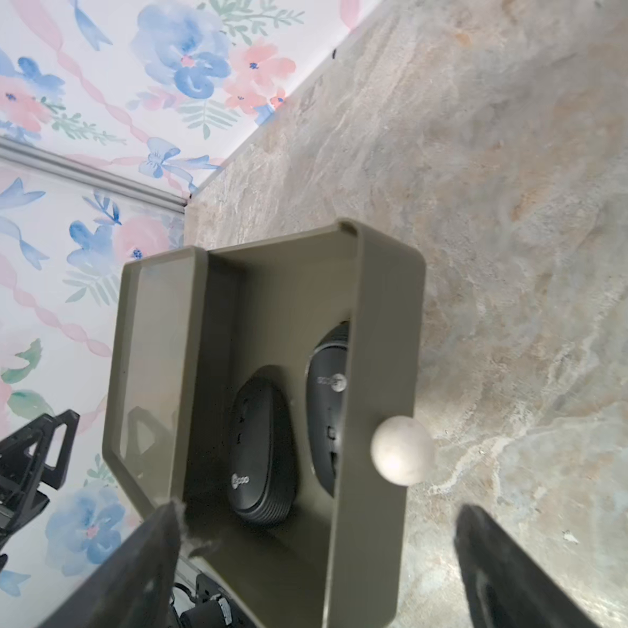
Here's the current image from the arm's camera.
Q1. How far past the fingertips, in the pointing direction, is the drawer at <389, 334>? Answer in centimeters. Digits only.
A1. 9.4

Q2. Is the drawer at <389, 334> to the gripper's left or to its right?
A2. right

